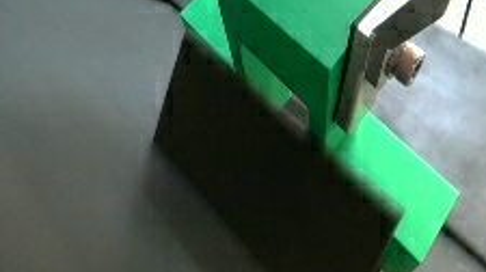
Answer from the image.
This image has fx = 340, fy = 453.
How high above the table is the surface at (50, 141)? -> 0.0 cm
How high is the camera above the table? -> 8.1 cm
